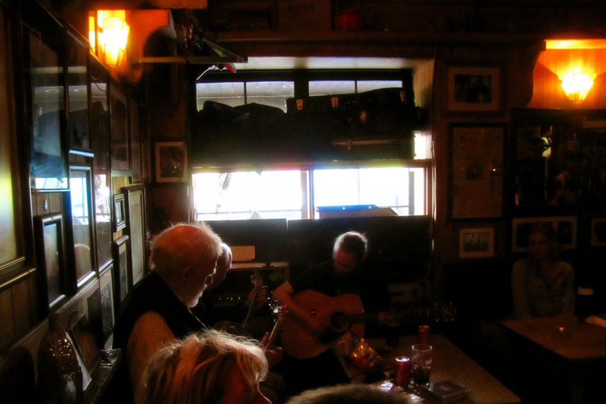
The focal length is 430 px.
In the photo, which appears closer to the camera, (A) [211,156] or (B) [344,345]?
(B) [344,345]

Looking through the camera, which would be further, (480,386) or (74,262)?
(480,386)

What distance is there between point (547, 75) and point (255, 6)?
2542 millimetres

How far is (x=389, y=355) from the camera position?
243 cm

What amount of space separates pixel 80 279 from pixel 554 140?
12.2 ft

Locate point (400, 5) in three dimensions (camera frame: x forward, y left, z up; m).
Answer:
(3.48, -0.79, 1.60)

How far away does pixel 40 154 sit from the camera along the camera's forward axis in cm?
114

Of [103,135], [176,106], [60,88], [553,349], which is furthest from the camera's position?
[176,106]

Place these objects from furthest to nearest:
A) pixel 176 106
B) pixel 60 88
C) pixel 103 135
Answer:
pixel 176 106
pixel 103 135
pixel 60 88

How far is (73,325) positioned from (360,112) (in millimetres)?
2606

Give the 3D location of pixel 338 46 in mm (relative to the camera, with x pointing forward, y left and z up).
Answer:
(3273, -274, 1190)

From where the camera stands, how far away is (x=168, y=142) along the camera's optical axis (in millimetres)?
3238

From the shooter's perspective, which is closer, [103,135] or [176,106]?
[103,135]

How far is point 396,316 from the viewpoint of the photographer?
2.93 m

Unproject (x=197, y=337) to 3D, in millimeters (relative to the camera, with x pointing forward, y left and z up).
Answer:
(1070, 264, -339)

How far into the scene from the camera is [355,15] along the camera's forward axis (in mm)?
3232

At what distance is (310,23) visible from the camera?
3307 millimetres

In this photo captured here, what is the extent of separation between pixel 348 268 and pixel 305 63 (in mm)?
1680

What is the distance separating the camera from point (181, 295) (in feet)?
5.92

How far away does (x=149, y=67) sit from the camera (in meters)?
2.88

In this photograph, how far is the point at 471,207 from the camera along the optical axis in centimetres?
354

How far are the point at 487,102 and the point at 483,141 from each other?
32 cm

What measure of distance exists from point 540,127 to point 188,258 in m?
3.21
